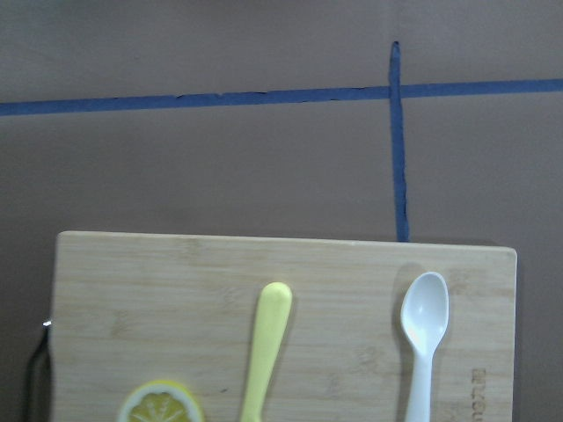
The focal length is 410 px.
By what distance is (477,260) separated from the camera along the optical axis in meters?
0.295

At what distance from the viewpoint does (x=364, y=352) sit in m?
0.291

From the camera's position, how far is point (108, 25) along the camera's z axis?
311 mm

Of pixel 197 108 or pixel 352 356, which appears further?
pixel 197 108

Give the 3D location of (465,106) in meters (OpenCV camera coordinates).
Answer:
(0.141, -0.082, 0.313)

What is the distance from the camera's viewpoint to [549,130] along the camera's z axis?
0.314 meters

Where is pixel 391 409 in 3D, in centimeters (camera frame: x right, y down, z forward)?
(7.8, 13.9, 28.9)

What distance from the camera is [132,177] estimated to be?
307 mm

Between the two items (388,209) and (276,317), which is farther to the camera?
(388,209)

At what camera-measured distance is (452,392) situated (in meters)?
0.291

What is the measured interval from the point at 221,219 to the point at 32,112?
0.163m

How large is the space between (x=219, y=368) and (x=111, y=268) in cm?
10.4

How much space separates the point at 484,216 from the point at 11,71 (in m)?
0.375

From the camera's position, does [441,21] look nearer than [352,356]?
No

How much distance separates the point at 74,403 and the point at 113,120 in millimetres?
205

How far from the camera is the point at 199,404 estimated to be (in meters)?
0.285

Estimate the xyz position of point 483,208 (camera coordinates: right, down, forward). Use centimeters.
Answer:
(15.3, -0.4, 31.1)

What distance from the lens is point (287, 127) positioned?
0.311 m

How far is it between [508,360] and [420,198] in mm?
132

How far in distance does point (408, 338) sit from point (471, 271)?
67mm

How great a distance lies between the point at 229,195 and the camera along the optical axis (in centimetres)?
30.8
